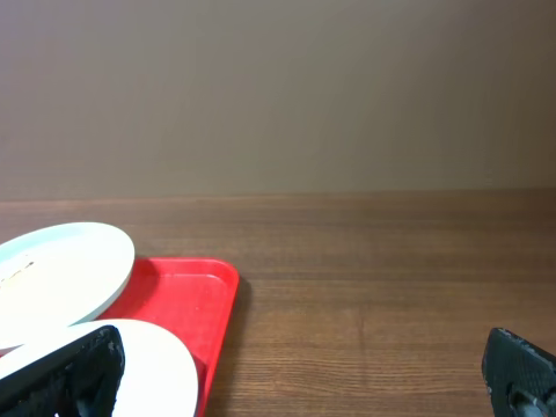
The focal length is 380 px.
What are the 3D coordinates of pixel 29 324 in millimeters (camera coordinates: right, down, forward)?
(-238, 112, 376)

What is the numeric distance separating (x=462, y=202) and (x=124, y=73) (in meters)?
0.542

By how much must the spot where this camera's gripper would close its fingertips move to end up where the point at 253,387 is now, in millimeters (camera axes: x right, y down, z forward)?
(-26, 108, 206)

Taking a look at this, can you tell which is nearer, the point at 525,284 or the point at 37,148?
the point at 525,284

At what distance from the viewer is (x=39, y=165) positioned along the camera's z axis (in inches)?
24.92

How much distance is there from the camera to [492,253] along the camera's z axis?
1.443 ft

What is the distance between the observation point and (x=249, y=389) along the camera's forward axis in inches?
11.75

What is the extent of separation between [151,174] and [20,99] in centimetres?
21.3

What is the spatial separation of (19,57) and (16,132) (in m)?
0.117

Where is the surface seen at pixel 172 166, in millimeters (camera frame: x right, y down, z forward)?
(-169, -68, 620)

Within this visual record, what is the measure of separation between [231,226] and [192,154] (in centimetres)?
14.8

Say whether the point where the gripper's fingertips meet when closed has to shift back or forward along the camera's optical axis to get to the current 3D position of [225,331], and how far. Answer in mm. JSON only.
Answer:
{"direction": "forward", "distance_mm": 244}

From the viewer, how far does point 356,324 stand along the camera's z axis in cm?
35.3

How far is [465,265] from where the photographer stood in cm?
42.2

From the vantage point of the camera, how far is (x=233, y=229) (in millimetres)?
530

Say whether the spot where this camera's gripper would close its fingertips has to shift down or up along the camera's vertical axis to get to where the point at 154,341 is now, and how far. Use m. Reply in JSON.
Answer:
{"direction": "down", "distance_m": 0.075}

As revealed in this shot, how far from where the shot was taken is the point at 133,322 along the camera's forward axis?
33.7cm

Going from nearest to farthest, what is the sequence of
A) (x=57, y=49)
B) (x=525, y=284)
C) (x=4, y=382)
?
(x=4, y=382)
(x=525, y=284)
(x=57, y=49)

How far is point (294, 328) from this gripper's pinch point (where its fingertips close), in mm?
271

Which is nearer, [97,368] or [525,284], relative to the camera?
[97,368]

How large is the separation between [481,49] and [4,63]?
68.1cm

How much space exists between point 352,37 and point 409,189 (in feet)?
0.839

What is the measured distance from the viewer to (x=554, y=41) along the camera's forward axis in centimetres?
49.5

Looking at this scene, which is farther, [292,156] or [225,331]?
[292,156]

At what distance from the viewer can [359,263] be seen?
44.1 cm

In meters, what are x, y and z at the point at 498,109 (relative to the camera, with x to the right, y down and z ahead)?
(0.334, -0.150, 0.543)

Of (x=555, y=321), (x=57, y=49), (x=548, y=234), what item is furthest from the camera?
(x=57, y=49)
